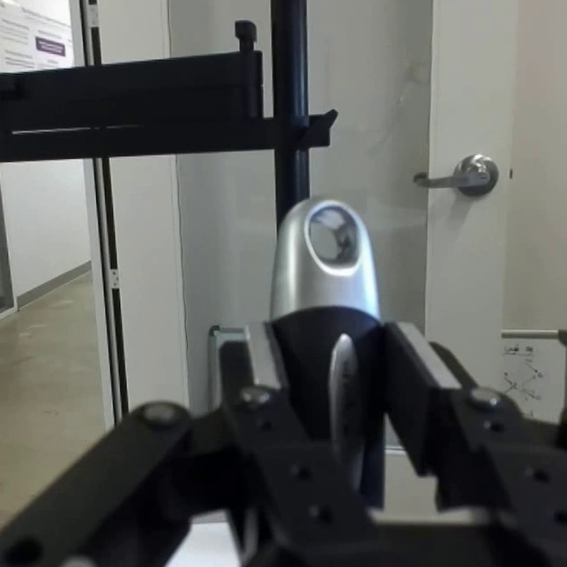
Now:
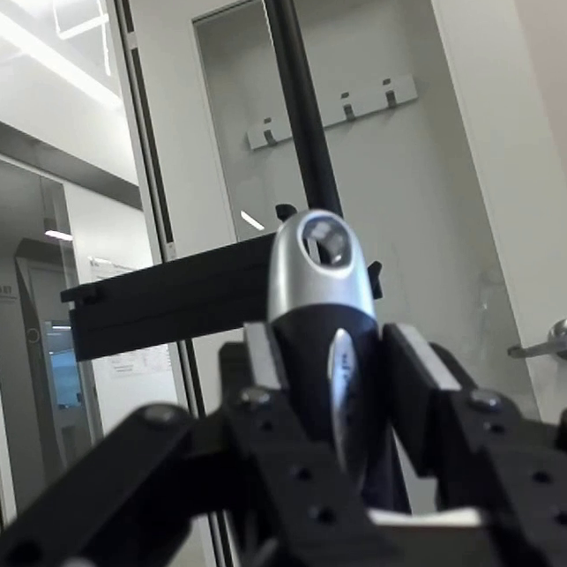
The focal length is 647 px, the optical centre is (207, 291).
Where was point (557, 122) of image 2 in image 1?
out of view
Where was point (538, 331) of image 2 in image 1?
[447, 164]
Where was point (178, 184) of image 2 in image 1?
out of view
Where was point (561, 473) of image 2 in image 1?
on the gripper
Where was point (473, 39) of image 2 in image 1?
out of view
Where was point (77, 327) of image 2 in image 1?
out of view
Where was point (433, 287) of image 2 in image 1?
[361, 101]
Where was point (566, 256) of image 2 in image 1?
[495, 91]
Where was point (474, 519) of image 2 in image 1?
on the gripper
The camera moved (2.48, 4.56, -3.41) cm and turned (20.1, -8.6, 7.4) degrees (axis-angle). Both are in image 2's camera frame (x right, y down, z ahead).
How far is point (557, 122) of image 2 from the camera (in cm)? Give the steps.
In image 1: out of view, so can't triangulate
Estimated depth ≈ 156.2 cm
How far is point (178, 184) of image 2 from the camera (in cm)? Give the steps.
In image 1: out of view, so can't triangulate
Estimated depth ≈ 156.5 cm
